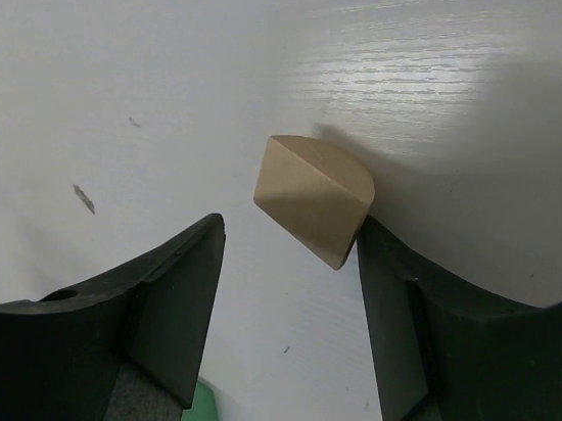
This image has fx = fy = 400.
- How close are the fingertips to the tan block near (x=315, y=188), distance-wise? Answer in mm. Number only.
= 30
